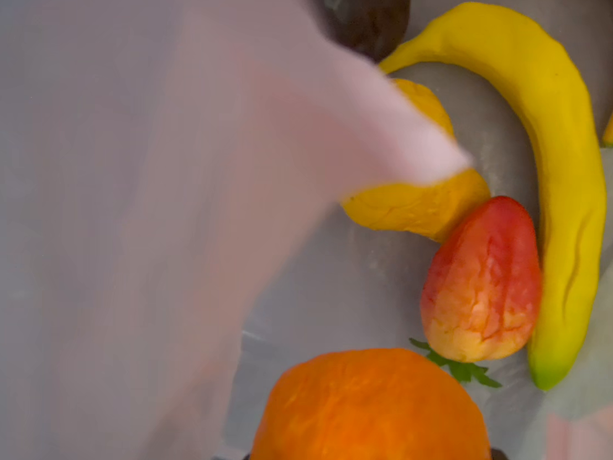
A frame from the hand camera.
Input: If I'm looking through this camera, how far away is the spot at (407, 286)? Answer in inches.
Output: 8.2 in
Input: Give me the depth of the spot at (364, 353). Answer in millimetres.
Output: 83 mm
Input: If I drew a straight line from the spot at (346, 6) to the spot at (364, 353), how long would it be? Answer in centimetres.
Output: 14.3 cm
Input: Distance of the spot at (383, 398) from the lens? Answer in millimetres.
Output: 72 mm
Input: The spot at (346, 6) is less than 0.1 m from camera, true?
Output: No
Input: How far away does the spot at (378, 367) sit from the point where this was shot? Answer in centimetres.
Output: 7.8 cm
